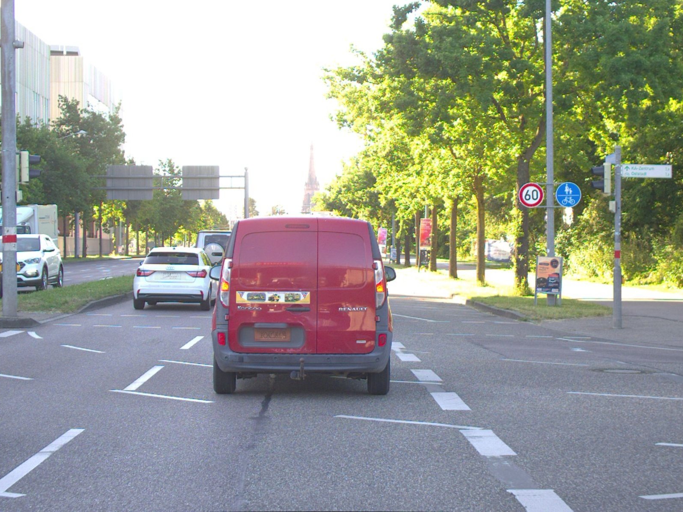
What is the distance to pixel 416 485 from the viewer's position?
9.01 metres

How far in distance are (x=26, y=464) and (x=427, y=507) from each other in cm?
300

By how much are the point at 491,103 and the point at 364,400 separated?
28409 mm

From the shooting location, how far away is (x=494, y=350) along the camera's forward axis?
21.8 m

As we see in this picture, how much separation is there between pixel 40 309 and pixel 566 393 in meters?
16.6

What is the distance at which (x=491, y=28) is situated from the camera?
39.9m

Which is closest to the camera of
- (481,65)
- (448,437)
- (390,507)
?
(390,507)

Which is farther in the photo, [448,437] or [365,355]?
[365,355]

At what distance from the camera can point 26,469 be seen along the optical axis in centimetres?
946

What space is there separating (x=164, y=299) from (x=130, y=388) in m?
17.9

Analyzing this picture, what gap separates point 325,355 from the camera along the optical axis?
13.5 metres

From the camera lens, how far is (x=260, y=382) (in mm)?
14144

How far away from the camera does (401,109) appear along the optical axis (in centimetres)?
4901

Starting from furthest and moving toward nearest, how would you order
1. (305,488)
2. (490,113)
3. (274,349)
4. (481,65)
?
1. (490,113)
2. (481,65)
3. (274,349)
4. (305,488)

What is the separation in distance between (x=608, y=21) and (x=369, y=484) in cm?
3002

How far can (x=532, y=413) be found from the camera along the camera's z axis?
13.0 meters

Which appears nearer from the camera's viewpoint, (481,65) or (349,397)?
(349,397)

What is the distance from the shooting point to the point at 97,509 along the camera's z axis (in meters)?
8.18

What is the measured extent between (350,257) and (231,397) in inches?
69.9

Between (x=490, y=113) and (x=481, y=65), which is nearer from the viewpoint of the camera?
(x=481, y=65)

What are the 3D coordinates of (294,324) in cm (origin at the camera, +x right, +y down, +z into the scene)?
(-43, 63, 1346)

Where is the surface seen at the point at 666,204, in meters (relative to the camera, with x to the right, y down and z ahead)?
(12.91, -2.03, 58.24)

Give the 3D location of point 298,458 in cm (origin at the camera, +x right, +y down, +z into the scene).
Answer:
(-30, 140, 1016)
